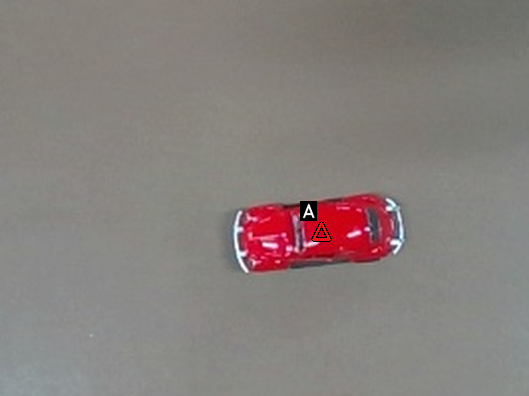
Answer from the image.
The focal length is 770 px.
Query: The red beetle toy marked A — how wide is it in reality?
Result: around 1.7 inches
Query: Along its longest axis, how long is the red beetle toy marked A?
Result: around 4.7 inches
